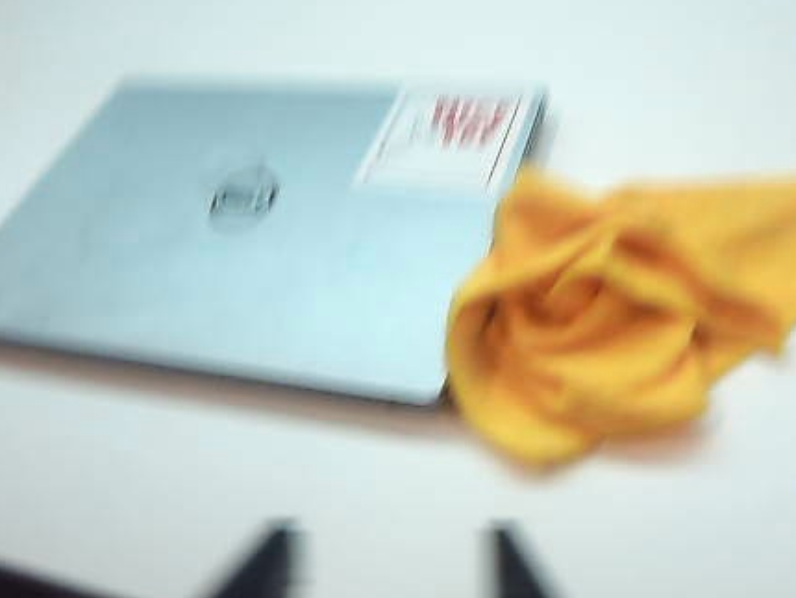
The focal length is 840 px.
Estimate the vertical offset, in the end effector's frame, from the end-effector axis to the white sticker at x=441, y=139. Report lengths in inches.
5.4 in down

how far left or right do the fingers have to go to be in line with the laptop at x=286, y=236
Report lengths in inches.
4.1 in left

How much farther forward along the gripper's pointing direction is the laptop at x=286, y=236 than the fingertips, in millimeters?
337 mm

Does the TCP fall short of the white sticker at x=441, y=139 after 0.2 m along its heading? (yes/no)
Yes

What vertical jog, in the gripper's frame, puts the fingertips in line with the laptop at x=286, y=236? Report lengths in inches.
6.8 in down

